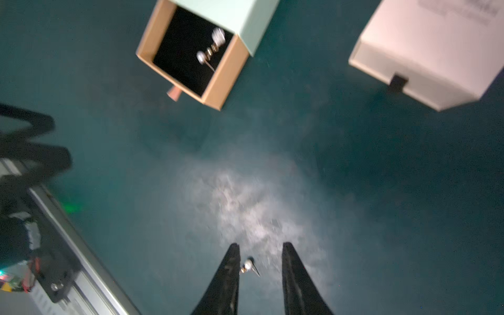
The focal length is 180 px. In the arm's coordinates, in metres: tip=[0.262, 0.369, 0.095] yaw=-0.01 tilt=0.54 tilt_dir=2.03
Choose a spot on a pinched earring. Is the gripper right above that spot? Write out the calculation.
Pinched earring: at (203, 57)
Going straight down, the gripper lands at: (281, 211)
Offset right in the picture ≈ -0.076 m
Offset up in the picture ≈ 0.146 m
Picture right, in the arm's axes = (cos(yaw), sin(yaw)) = (cos(-0.01), sin(-0.01)) = (1.000, -0.010)
Picture up, in the arm's axes = (-sin(yaw), cos(yaw)) = (0.010, 1.000)
Move = offset right · picture right + offset up · picture up = -0.076 · (1.000, -0.010) + 0.146 · (0.010, 1.000) = (-0.075, 0.147) m
Goal = tip + move = (0.262, 0.369) + (-0.075, 0.147) = (0.187, 0.516) m
Length of the move = √((-0.075)² + 0.147²) = 0.165 m
Lined up (within 0.02 m)? 0.165 ≥ 0.02, so no
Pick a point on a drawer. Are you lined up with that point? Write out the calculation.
Drawer: at (177, 34)
Going straight down, the gripper lands at: (281, 211)
Offset right in the picture ≈ -0.109 m
Offset up in the picture ≈ 0.174 m
Picture right, in the arm's axes = (cos(yaw), sin(yaw)) = (cos(-0.01), sin(-0.01)) = (1.000, -0.010)
Picture up, in the arm's axes = (-sin(yaw), cos(yaw)) = (0.010, 1.000)
Move = offset right · picture right + offset up · picture up = -0.109 · (1.000, -0.010) + 0.174 · (0.010, 1.000) = (-0.107, 0.175) m
Goal = tip + move = (0.262, 0.369) + (-0.107, 0.175) = (0.155, 0.544) m
Length of the move = √((-0.107)² + 0.175²) = 0.205 m
Lined up (within 0.02 m)? 0.205 ≥ 0.02, so no
